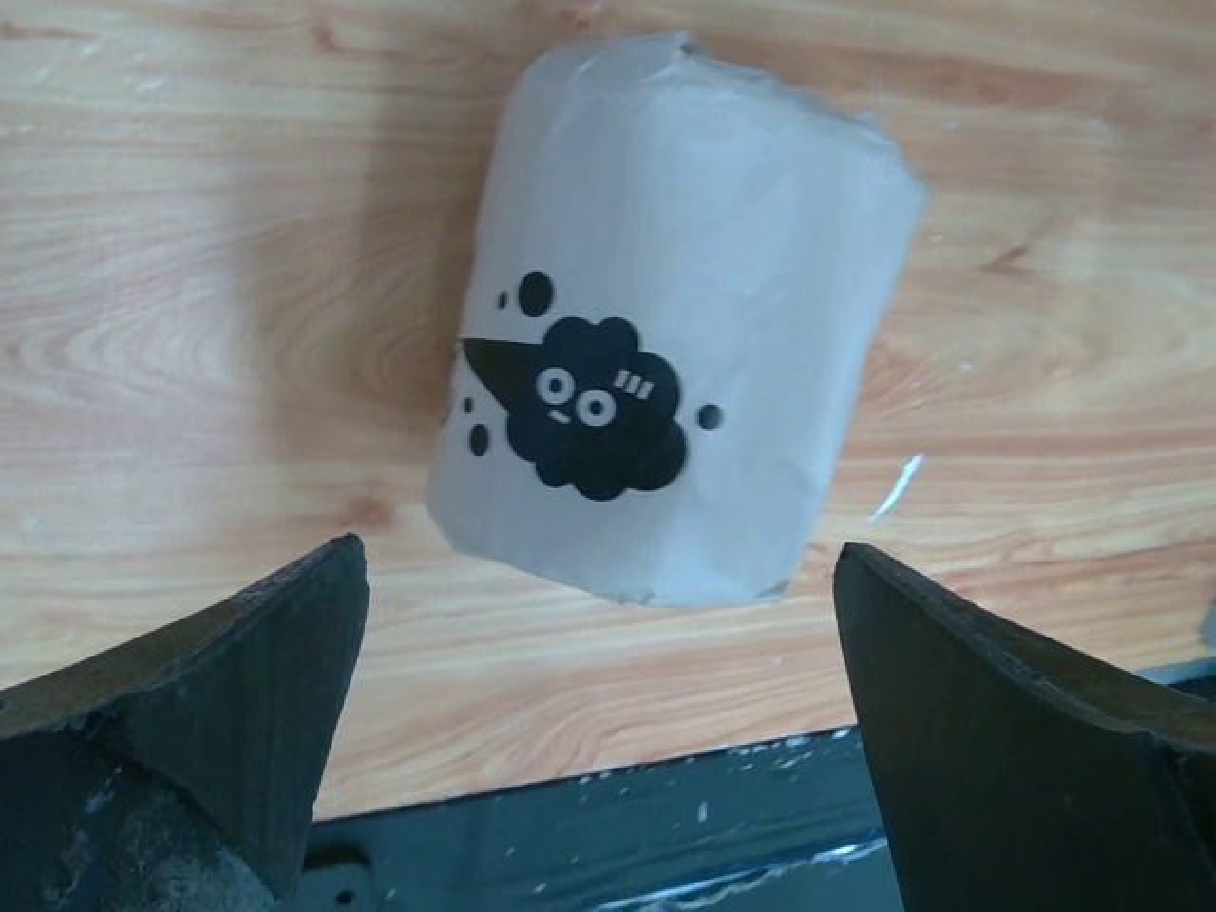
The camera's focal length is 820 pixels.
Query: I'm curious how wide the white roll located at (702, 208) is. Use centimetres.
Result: About 9.4 centimetres.
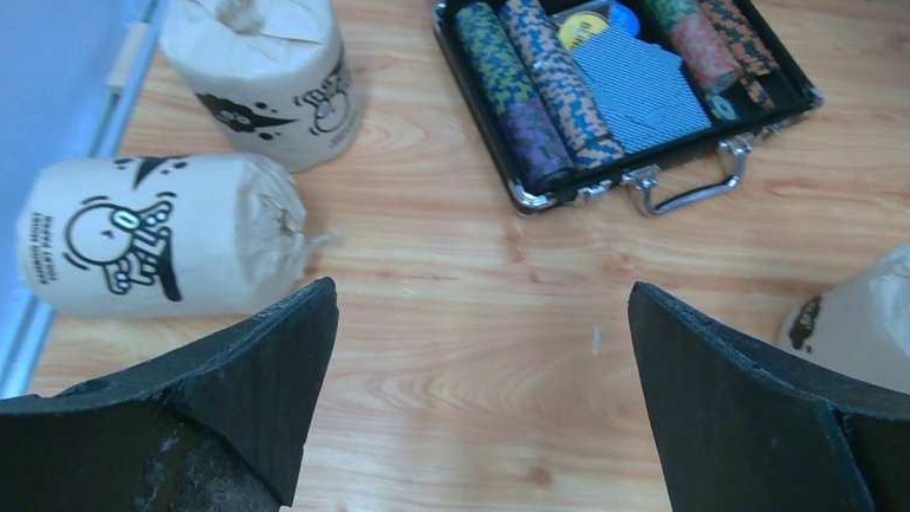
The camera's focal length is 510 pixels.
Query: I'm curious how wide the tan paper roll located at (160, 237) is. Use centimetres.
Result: About 9.4 centimetres.
